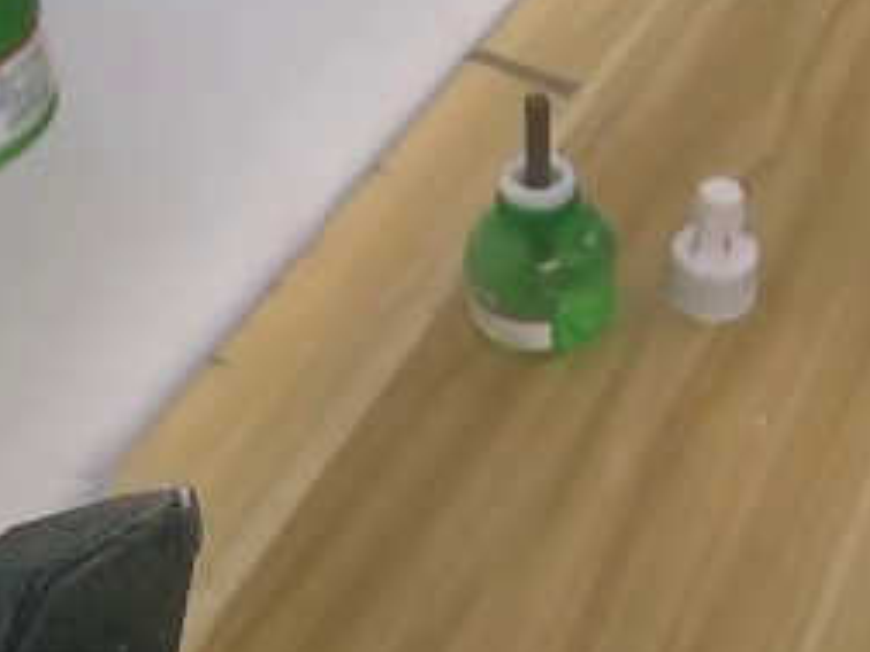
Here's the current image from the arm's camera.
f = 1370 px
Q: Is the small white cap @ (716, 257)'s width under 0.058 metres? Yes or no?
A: yes
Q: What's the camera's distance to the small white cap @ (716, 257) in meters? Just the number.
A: 0.392
